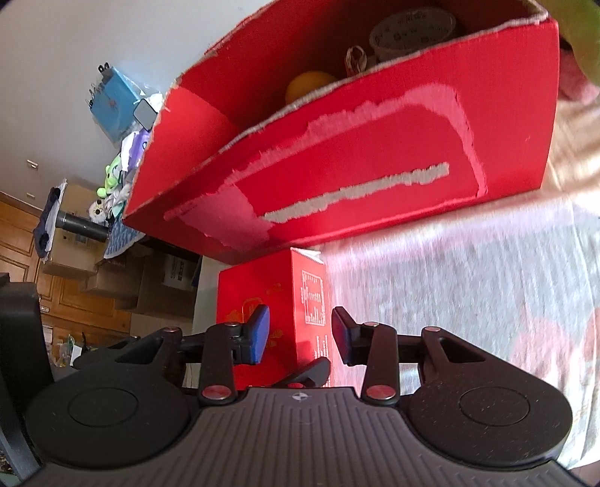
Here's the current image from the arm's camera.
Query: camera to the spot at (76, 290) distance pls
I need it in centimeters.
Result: About 162 cm from the camera.
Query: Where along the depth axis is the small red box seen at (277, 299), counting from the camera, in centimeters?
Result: The small red box seen at (277, 299) sits about 17 cm away.
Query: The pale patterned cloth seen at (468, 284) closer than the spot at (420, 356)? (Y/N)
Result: N
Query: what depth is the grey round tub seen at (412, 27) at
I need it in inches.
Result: Approximately 7 in.
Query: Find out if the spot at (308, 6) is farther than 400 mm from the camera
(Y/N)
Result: N
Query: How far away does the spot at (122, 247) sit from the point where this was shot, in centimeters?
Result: It's roughly 59 cm from the lens.
